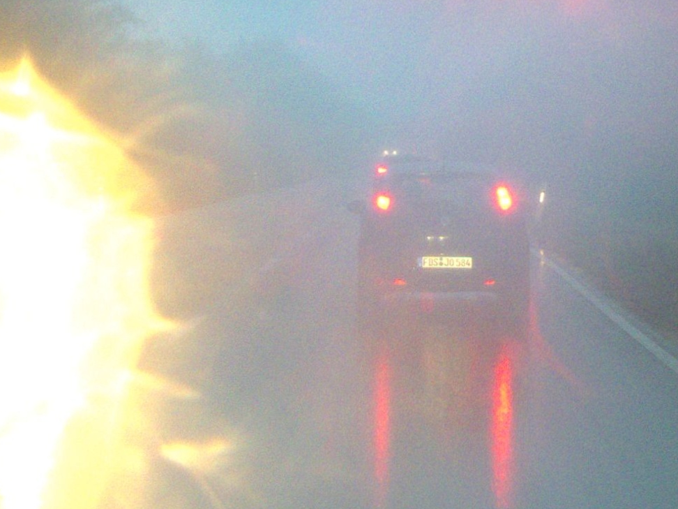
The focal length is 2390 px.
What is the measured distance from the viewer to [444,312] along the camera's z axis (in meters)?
22.0

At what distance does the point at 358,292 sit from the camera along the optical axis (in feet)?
72.1

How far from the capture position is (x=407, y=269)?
2204 centimetres

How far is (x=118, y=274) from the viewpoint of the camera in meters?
22.7

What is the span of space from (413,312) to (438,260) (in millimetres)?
529

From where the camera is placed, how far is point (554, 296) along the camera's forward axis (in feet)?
71.6

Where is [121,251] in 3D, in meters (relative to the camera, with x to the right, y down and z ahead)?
(-2.07, -0.04, 22.81)

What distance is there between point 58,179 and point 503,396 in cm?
470

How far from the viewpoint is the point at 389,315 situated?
22.1 metres

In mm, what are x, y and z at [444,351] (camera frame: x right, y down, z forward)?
(975, 889, 22038)

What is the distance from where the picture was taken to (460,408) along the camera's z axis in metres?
22.0

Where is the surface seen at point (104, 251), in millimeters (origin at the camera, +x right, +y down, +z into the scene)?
(-2221, -37, 22820)

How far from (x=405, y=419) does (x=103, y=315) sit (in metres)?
3.05

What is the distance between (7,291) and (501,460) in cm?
492

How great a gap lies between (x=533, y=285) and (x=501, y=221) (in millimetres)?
648

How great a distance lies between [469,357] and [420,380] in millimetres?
496

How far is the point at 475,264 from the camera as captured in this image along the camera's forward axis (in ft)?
72.3

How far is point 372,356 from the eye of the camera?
21825 mm
